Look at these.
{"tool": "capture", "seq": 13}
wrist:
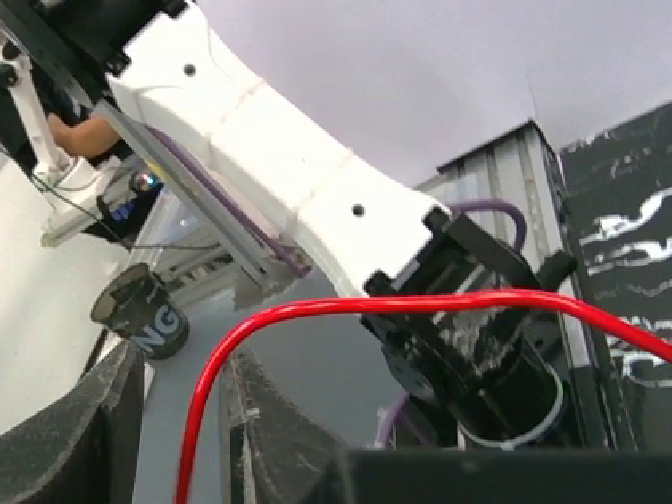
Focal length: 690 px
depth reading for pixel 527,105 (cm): 66
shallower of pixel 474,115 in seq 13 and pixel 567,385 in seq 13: pixel 567,385 in seq 13
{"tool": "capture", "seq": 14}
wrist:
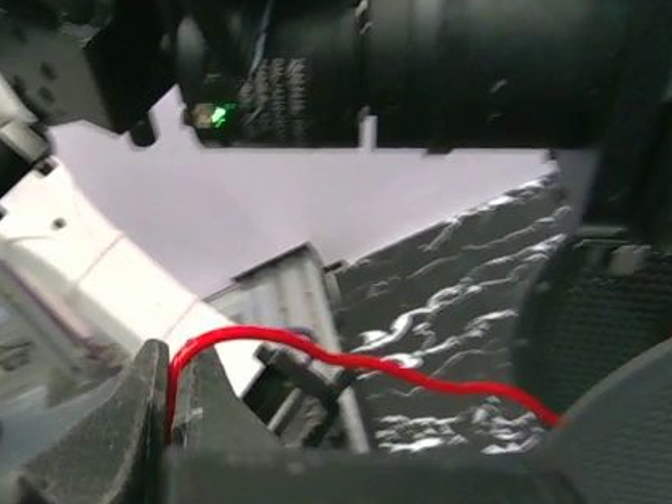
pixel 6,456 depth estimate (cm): 72
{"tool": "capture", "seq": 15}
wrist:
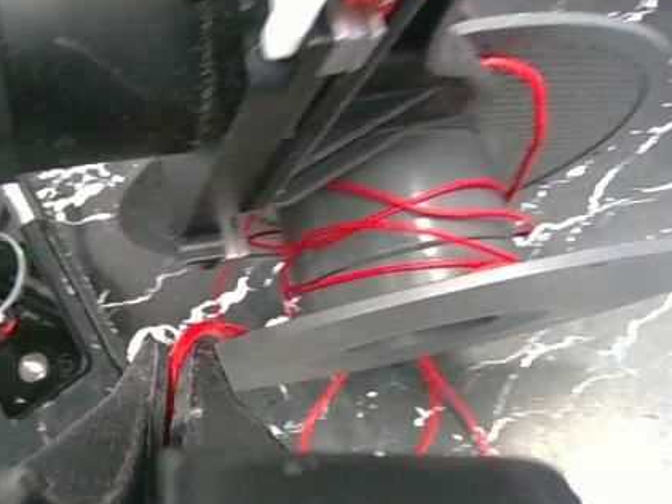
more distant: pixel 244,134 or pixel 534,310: pixel 534,310
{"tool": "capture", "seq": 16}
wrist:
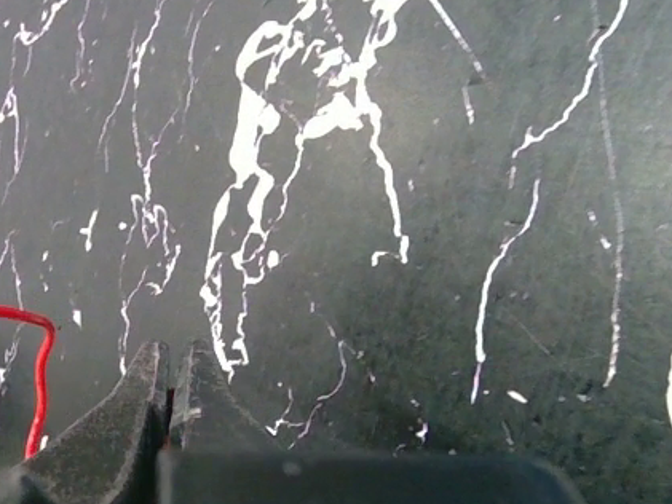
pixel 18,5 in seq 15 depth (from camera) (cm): 10
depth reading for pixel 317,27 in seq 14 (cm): 17
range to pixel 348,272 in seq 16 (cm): 20
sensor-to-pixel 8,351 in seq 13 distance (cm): 220
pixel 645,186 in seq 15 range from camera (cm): 42
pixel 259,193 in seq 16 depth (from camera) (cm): 22
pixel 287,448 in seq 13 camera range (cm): 8
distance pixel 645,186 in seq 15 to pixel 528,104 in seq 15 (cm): 23
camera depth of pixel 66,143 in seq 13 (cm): 132
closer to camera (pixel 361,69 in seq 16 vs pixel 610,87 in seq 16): pixel 610,87 in seq 16
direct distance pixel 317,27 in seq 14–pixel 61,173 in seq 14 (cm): 30
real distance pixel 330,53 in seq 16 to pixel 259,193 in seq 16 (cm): 5
